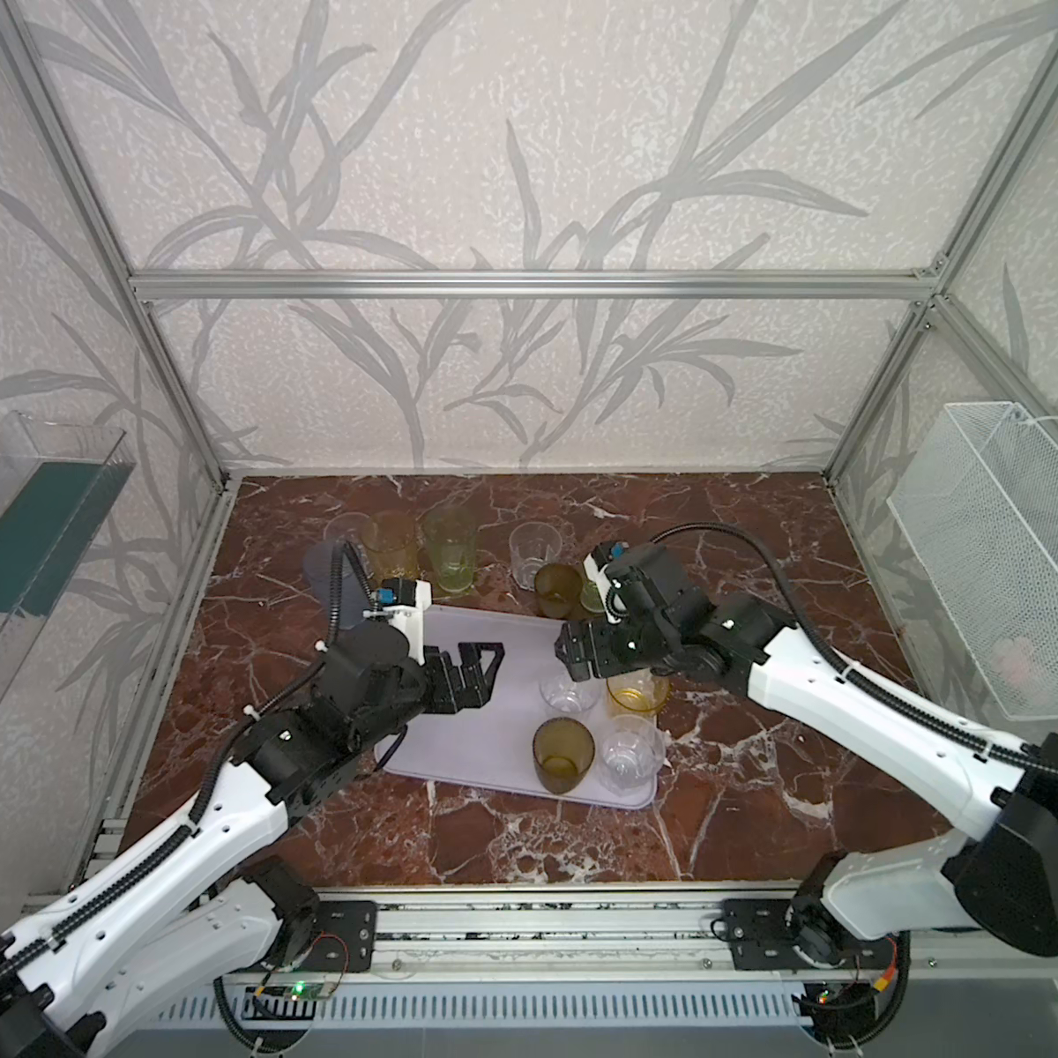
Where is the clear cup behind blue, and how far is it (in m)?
(361, 528), 1.050 m
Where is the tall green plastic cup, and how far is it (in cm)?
(454, 574), 101.4 cm
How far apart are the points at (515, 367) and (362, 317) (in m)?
0.263
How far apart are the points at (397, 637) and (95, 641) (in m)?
0.588
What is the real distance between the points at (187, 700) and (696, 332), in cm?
97.2
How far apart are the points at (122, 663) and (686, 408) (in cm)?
102.2
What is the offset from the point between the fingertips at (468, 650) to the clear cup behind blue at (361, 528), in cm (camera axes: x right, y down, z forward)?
-18.7, -14.5, 28.5
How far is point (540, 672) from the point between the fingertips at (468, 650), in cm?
15.7
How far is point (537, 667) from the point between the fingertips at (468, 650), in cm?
15.7
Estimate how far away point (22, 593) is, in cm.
61.0
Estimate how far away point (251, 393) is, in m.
1.138
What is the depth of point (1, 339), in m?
0.750
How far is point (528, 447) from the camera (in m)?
1.244
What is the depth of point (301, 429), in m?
1.216
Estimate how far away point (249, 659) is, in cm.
99.1
